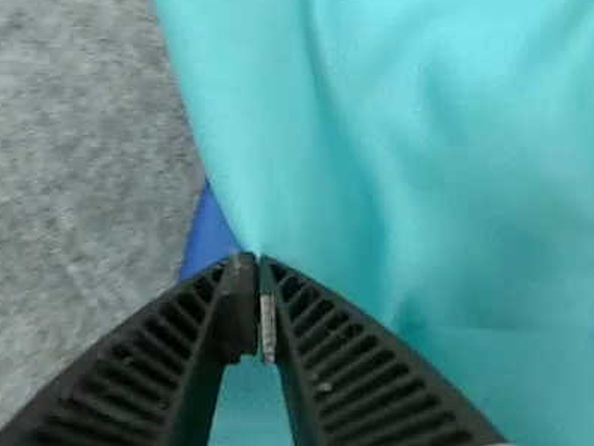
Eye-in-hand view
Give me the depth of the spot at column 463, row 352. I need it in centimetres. 16.1 centimeters
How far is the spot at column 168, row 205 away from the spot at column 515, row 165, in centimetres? 14.3 centimeters
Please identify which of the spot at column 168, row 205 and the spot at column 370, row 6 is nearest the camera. the spot at column 370, row 6
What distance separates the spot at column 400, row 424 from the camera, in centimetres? 8.7 centimeters
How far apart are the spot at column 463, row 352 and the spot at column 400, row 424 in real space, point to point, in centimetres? 7.9 centimeters
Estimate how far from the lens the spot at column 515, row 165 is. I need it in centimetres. 15.6 centimeters
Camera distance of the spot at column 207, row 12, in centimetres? 16.0 centimeters
